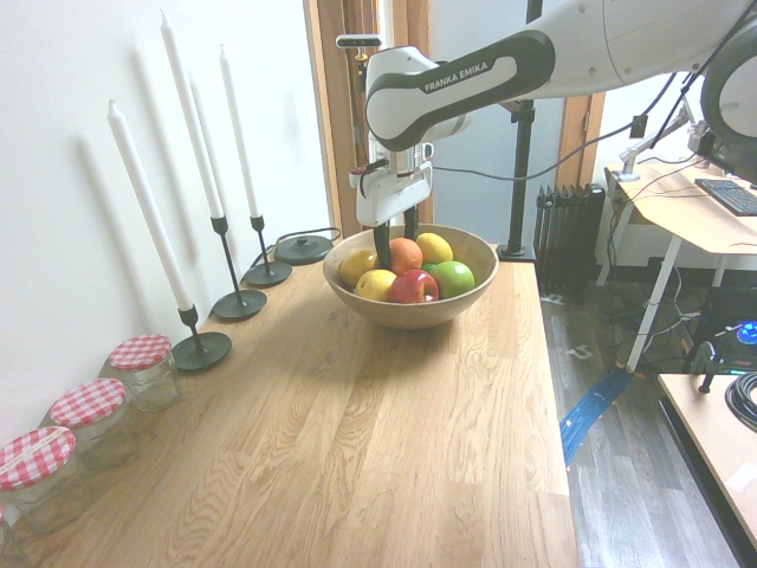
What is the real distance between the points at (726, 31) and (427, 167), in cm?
47.1
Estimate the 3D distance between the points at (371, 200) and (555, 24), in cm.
33.5
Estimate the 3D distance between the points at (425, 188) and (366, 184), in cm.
17.4
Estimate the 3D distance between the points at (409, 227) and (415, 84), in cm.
33.0
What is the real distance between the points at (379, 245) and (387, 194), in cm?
9.3
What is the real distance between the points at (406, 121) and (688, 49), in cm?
30.0
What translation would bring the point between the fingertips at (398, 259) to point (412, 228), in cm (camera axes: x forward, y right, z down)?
0.5, 2.6, -5.7
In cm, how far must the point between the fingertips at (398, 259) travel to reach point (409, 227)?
6.4
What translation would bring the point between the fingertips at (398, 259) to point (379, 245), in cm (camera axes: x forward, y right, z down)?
-6.0, -3.5, -2.1
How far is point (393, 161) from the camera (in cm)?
74.2
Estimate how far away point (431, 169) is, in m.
0.850
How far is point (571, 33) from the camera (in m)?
0.486
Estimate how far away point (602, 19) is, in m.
0.471
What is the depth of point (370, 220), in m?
0.736
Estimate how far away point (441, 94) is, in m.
0.559
